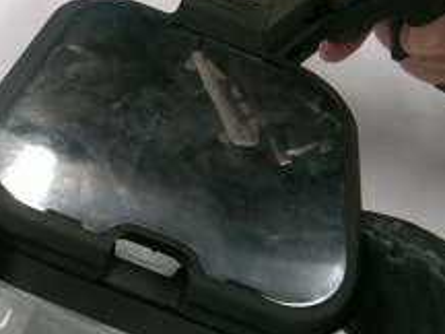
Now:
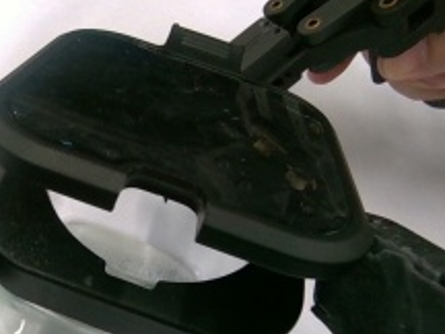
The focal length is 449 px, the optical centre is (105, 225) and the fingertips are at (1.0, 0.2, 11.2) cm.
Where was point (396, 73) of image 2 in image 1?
[422, 46]
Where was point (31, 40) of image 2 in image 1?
[26, 13]
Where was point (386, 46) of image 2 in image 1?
[416, 12]
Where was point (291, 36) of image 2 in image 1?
out of view
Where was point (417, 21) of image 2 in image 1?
out of view
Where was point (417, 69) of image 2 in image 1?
[444, 42]
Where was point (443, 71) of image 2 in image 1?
out of view
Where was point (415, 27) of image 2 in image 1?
out of view
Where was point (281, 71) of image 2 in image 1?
[302, 38]
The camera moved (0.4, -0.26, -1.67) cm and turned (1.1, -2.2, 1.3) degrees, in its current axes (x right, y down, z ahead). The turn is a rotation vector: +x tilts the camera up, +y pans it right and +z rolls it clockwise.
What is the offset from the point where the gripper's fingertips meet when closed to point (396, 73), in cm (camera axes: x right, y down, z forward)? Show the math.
In image 1: (422, 46)
Lens distortion: small
Corrected for the turn = (422, 46) rotated by (-1.1, 2.2, -1.3) degrees = (442, 44)
Parallax in x = 442 - 396 = 46 px
Pixels from centre = 442 - 105 = 337 px
Depth = (focal length * move right - pixels from centre * move ahead) / parallax = (449 * 0.4 - 337 * (-1.67)) / 46 = (179.6 - (-562.79)) / 46 = 742.39 / 46 = 16.1 cm
Right of the camera = (x - centre x) * depth / focal length = (396 - 105) * 16.1 / 449 = 10.4 cm
Down from the camera = (y - centre y) * depth / focal length = (73 - 225) * 16.1 / 449 = -5.5 cm
From the fingertips = (right, down, depth) - fingertips = (10.4, -5.5, 16.1) - (1.0, 0.2, 11.2) = (9.4, -5.7, 4.9) cm
Between the fingers? no
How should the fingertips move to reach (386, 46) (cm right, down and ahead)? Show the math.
In image 1: (416, 12)
Lens distortion: small
Corrected for the turn = (416, 12) rotated by (-1.1, 2.2, -1.3) degrees = (434, 9)
Parallax in x = 434 - 386 = 48 px
Pixels from centre = 434 - 105 = 329 px
Depth = (focal length * move right - pixels from centre * move ahead) / parallax = (449 * 0.4 - 329 * (-1.67)) / 48 = (179.6 - (-549.43)) / 48 = 729.03 / 48 = 15.2 cm
Right of the camera = (x - centre x) * depth / focal length = (386 - 105) * 15.2 / 449 = 9.5 cm
Down from the camera = (y - centre y) * depth / focal length = (46 - 225) * 15.2 / 449 = -6.1 cm
From the fingertips = (right, down, depth) - fingertips = (9.5, -6.1, 15.2) - (1.0, 0.2, 11.2) = (8.5, -6.3, 4.0) cm
Between the fingers? no
